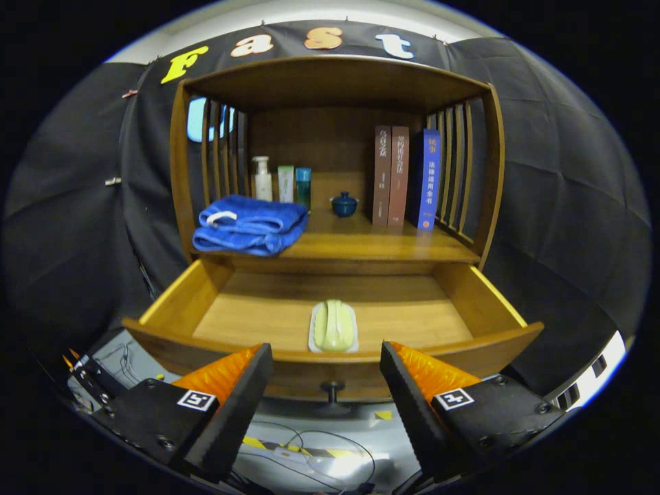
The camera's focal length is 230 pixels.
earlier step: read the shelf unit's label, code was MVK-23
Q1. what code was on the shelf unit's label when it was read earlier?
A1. it was MVK-23

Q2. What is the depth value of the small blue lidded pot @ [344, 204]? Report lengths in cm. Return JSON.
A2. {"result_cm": 54.3}

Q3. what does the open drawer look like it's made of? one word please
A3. wood

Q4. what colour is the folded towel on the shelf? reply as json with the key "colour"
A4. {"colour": "blue"}

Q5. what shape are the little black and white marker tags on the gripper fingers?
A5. roughly square

